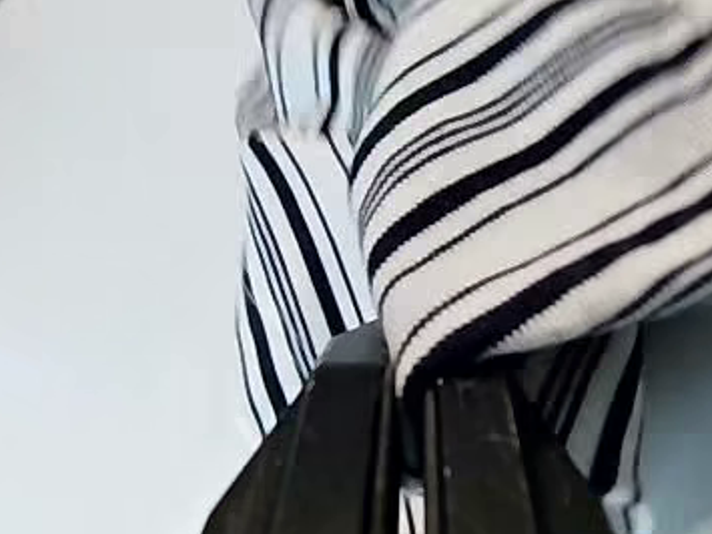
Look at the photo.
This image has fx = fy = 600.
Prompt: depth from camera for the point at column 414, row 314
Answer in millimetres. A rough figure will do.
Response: 79 millimetres

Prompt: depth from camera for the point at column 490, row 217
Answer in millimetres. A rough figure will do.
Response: 85 millimetres

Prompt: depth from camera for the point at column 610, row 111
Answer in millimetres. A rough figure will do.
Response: 89 millimetres

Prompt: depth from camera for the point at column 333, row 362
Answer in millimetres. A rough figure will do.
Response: 76 millimetres

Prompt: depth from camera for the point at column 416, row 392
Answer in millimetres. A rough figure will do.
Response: 73 millimetres

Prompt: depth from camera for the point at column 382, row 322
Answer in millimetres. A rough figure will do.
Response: 86 millimetres

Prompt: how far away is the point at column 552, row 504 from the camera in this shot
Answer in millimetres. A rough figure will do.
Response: 57 millimetres

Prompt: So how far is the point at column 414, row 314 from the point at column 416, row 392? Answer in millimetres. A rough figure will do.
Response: 11 millimetres

